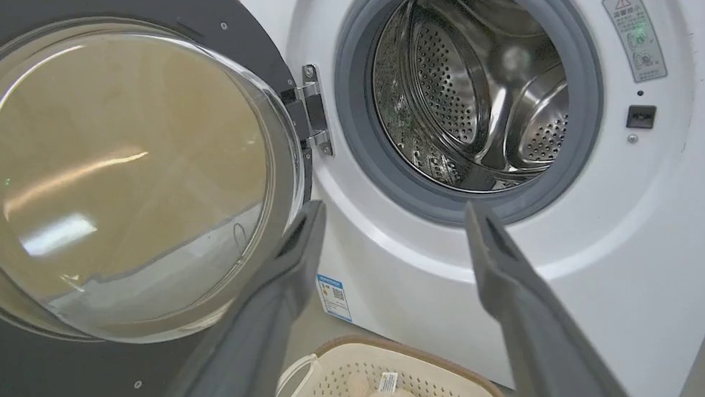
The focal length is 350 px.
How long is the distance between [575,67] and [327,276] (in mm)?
554

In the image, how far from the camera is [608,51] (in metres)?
0.30

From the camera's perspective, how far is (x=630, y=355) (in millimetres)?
397

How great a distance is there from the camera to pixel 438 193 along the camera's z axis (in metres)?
0.52

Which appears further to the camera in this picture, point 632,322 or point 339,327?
point 339,327

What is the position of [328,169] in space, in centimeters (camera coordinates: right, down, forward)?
(-3.9, -4.9, 59.6)

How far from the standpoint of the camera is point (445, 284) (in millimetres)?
530

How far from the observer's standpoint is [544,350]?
0.208ft

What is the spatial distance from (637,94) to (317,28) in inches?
15.29

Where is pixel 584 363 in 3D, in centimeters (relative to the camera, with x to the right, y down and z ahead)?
(4.2, 3.0, 6.0)

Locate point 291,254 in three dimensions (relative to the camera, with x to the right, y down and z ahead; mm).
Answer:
(-15, 14, 90)

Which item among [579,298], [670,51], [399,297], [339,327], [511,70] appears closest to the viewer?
[670,51]

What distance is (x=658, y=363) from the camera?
38.0 cm

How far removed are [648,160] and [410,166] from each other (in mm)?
330

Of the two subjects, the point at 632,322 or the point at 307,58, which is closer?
the point at 632,322

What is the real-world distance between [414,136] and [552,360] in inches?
30.61

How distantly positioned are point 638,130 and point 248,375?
0.39 m

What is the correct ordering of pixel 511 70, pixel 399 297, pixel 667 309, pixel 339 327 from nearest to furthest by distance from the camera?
1. pixel 667 309
2. pixel 399 297
3. pixel 511 70
4. pixel 339 327

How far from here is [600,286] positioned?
0.38 m

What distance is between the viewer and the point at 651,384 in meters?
0.40

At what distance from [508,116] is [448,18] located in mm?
243

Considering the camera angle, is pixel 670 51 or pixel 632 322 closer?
pixel 670 51

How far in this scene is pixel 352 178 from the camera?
1.875 ft
